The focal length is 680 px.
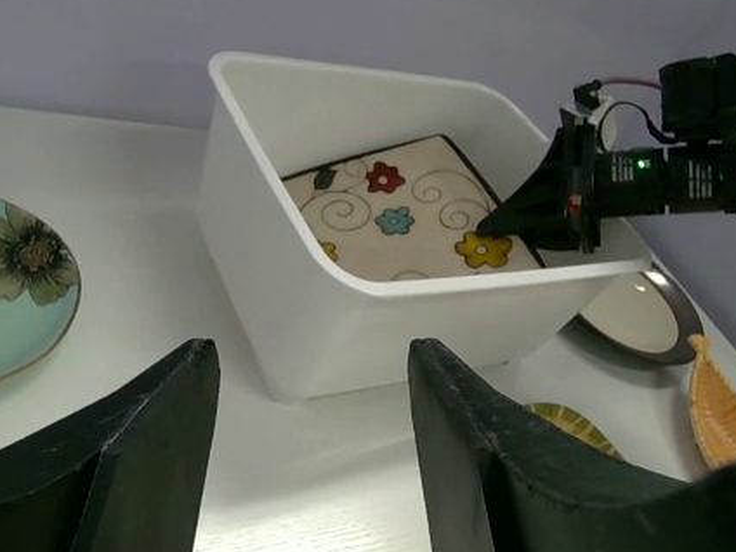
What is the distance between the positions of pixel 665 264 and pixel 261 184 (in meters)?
0.724

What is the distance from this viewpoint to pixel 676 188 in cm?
53.9

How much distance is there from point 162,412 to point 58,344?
43.0 centimetres

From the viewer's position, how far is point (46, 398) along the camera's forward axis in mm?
454

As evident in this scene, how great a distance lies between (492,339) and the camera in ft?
1.880

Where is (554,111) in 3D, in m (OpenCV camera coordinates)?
(0.259, -0.228, 0.955)

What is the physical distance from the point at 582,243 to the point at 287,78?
29.0 cm

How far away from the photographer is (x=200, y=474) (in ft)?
0.430

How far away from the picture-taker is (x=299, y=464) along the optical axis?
502mm

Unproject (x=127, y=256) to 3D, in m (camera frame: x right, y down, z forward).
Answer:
(-0.207, -0.017, 0.573)

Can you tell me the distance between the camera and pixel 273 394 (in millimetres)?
532

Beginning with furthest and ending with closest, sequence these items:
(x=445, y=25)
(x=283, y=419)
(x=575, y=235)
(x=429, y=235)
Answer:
(x=445, y=25), (x=429, y=235), (x=575, y=235), (x=283, y=419)

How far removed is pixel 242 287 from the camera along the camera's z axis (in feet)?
1.750

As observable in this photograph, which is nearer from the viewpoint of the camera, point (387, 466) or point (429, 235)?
point (387, 466)

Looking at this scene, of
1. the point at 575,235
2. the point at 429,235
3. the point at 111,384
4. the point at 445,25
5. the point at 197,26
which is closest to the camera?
the point at 111,384

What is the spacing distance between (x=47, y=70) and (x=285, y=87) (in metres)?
0.249

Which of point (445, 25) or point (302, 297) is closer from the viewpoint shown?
point (302, 297)

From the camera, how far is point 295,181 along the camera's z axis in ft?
2.187

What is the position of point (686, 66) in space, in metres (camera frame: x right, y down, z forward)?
(0.245, -0.161, 0.531)

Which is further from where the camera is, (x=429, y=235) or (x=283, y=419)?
(x=429, y=235)

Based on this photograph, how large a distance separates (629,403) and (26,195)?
24.28 inches

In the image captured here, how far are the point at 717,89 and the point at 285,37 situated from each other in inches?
16.44

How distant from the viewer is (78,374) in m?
0.478
